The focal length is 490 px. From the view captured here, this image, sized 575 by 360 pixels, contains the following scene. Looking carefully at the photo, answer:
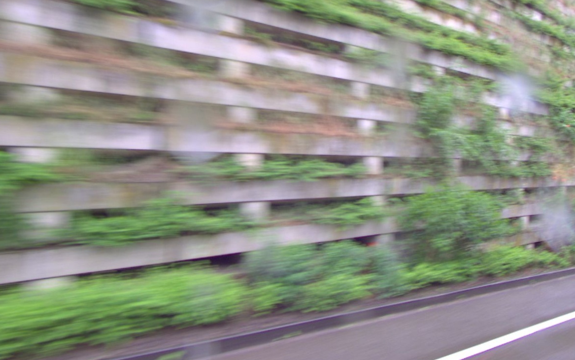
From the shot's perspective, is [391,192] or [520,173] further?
[520,173]

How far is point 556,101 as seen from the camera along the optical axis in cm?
1234

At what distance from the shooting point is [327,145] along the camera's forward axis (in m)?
7.15

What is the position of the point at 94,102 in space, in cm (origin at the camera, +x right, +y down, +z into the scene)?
(-200, -77, 527)

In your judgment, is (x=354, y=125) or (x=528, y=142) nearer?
(x=354, y=125)

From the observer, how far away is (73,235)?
4.82m

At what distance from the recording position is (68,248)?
15.4 ft

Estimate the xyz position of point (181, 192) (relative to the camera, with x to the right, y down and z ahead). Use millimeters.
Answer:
(-1164, 132, 5503)

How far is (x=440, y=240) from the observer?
6.69m

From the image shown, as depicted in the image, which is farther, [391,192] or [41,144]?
[391,192]

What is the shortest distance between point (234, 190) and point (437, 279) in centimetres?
311

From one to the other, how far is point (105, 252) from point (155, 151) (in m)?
1.31

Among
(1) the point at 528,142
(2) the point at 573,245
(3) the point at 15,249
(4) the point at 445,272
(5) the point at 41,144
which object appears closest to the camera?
(3) the point at 15,249

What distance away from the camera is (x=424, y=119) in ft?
28.1

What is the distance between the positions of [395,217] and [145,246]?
367 cm

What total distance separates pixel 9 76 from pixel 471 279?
6.44 metres

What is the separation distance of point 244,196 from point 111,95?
1.85 m

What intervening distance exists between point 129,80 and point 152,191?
47.0 inches

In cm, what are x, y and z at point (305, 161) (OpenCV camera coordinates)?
(25, -24, 665)

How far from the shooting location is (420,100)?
8843mm

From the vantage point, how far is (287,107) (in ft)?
22.6

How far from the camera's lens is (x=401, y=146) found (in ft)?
26.8

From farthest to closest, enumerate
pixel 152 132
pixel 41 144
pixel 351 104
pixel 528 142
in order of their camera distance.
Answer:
1. pixel 528 142
2. pixel 351 104
3. pixel 152 132
4. pixel 41 144
